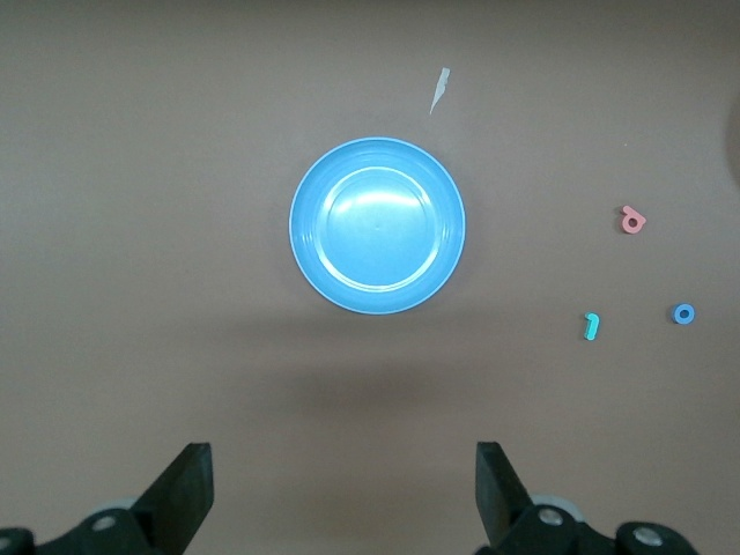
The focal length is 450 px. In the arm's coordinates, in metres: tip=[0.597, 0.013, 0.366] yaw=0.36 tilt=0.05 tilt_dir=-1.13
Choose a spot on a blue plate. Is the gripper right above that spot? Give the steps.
Blue plate: pixel (376, 211)
Going straight down, the gripper lands at: (363, 294)
Error right in the picture ≈ 0.017 m
Error up in the picture ≈ 0.095 m
Picture right, in the arm's axes = (cos(yaw), sin(yaw)) = (cos(0.36), sin(0.36)) = (0.936, 0.352)
Picture up, in the arm's axes = (-sin(yaw), cos(yaw)) = (-0.352, 0.936)
Move = error right × picture right + error up × picture up = 0.017 × (0.936, 0.352) + 0.095 × (-0.352, 0.936) = (-0.018, 0.095) m
Goal = tip + move = (0.597, 0.013) + (-0.018, 0.095) = (0.579, 0.108) m
Distance to move = √((-0.018)² + 0.095²) = 0.097 m
Lined up (within 0.02 m)? 0.097 ≥ 0.02, so no
